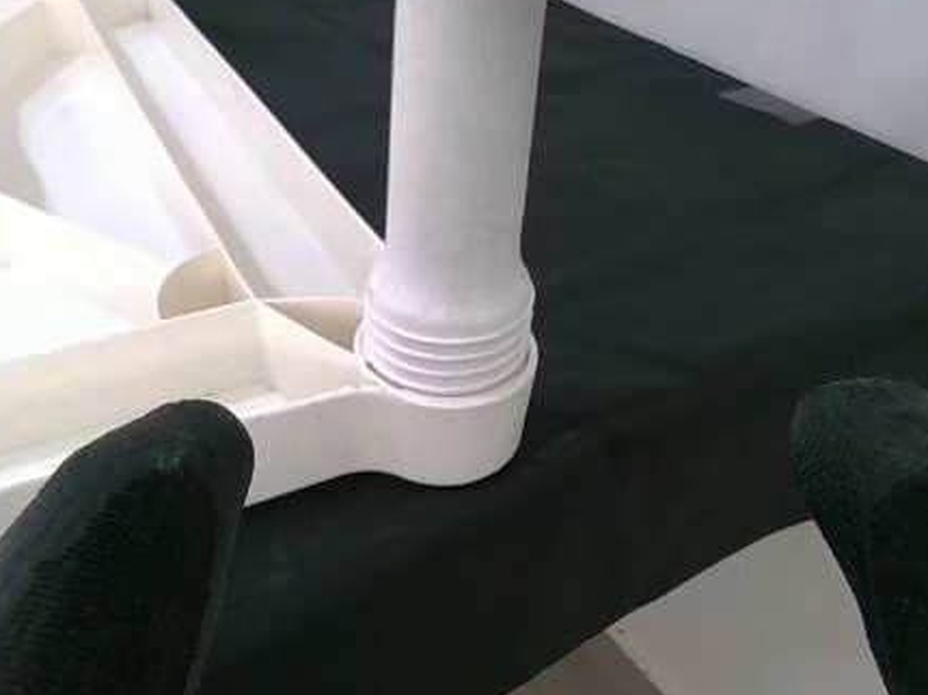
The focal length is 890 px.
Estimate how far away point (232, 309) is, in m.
0.274
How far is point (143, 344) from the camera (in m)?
0.261
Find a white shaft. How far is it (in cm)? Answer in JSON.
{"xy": [447, 324], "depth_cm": 25.9}
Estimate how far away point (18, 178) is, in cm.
38.5
